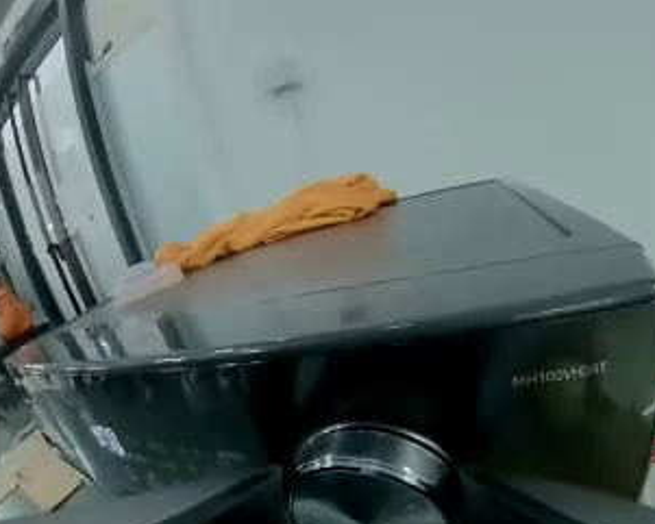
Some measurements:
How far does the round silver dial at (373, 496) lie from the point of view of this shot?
8.3 cm.
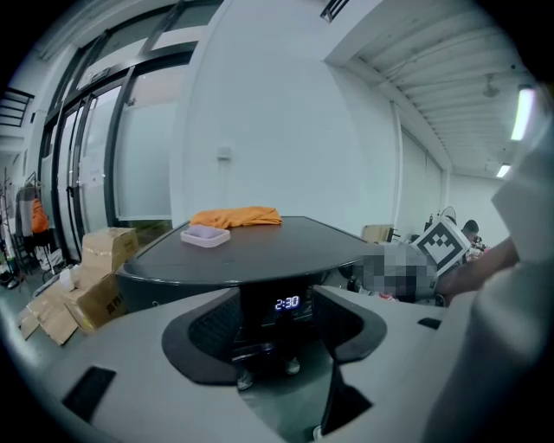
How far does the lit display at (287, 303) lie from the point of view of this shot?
19.3 cm.
